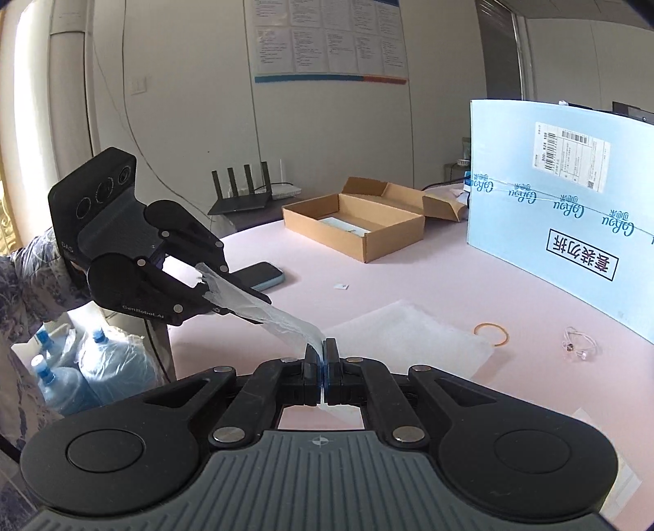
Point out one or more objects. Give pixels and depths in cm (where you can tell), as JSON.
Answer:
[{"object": "rubber band", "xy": [491, 333]}, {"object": "bag", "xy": [266, 313]}, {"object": "open cardboard box", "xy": [356, 223]}, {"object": "phone", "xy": [262, 276], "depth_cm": 47.9}]

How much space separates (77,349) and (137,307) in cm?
104.0

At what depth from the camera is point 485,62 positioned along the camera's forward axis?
2211mm

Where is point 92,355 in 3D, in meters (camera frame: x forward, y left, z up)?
(0.830, 0.790, -0.288)

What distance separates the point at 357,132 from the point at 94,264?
196.8 centimetres

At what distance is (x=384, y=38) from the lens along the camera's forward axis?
1.658 metres

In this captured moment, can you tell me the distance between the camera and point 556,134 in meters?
0.304

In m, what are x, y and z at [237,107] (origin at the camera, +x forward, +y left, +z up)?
(1.456, 0.438, 0.911)

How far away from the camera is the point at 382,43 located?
1668mm

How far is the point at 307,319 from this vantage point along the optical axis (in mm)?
387

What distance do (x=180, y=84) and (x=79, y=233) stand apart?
1.522 metres

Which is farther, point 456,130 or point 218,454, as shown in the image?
point 456,130

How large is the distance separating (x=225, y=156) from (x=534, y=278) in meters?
1.557

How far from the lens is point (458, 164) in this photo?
2.280 metres

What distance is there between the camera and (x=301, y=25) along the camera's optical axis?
139.5 cm

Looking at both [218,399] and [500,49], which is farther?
[500,49]

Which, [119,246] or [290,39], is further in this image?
[290,39]

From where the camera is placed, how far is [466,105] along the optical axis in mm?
2265
